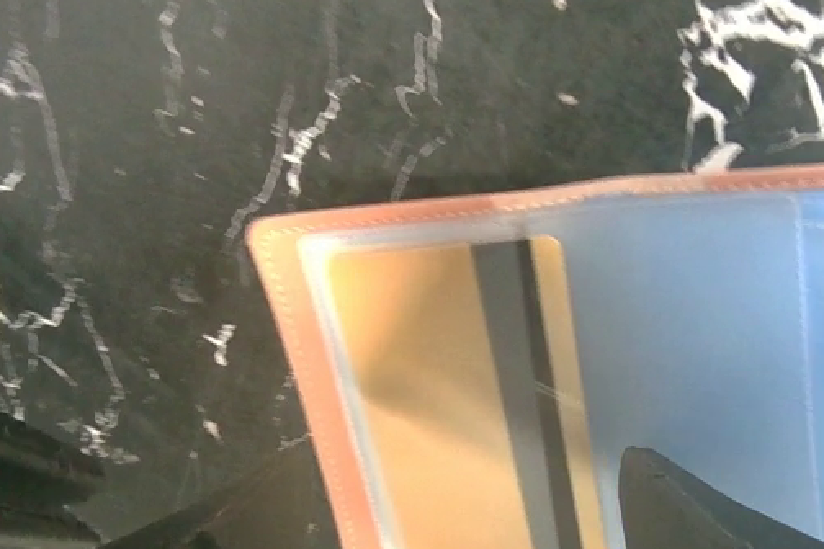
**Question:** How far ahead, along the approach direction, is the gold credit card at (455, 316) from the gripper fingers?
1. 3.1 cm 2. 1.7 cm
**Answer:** 1. 3.1 cm

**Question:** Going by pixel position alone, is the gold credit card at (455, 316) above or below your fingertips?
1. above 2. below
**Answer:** 1. above

